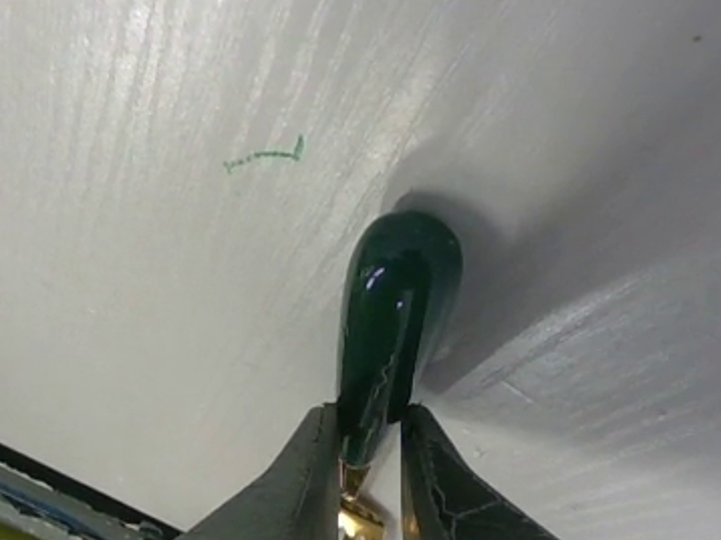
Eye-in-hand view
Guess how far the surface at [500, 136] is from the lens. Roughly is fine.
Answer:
3 inches.
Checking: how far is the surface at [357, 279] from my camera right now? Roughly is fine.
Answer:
4 inches.
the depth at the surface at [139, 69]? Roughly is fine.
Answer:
4 inches.
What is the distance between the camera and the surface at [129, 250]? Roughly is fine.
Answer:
6 inches.
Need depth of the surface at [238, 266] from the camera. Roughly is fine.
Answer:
5 inches.
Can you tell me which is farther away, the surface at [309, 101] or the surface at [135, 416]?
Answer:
The surface at [135, 416].
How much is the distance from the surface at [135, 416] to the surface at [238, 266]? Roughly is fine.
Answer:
5 inches.
